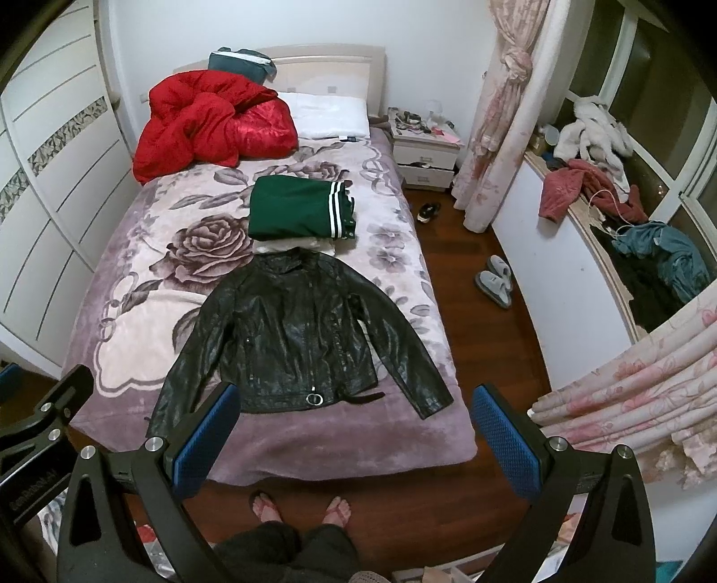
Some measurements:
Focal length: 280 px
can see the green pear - NO
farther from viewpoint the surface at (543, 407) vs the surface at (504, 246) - the surface at (504, 246)
